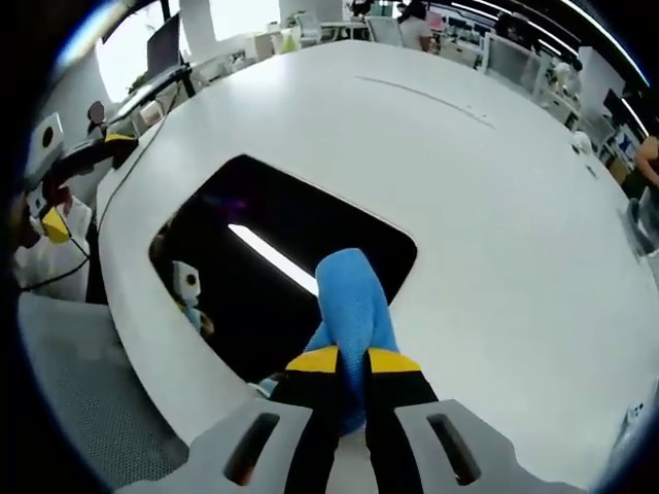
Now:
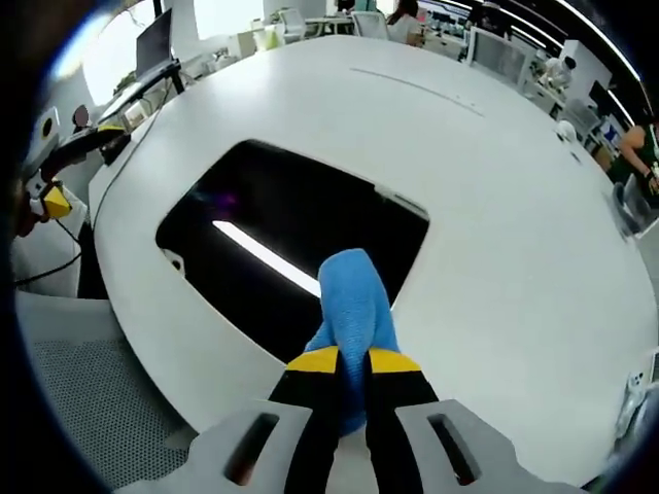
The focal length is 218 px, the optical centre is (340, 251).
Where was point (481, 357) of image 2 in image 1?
[463, 396]
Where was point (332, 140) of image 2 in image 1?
[328, 155]
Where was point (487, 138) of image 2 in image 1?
[497, 152]
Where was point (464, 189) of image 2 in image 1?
[466, 211]
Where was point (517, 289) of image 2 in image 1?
[514, 323]
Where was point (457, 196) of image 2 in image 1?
[457, 218]
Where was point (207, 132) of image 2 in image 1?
[210, 141]
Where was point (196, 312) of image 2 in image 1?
[184, 323]
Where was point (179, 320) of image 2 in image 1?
[169, 329]
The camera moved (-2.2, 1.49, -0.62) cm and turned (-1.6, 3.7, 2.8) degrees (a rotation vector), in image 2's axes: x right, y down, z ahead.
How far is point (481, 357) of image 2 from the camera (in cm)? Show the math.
In image 1: (463, 396)
Lens distortion: too large to triangulate
Depth by eye ≈ 12.5 cm
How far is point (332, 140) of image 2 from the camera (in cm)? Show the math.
In image 1: (328, 155)
Lens distortion: too large to triangulate
Depth by eye ≈ 21.8 cm
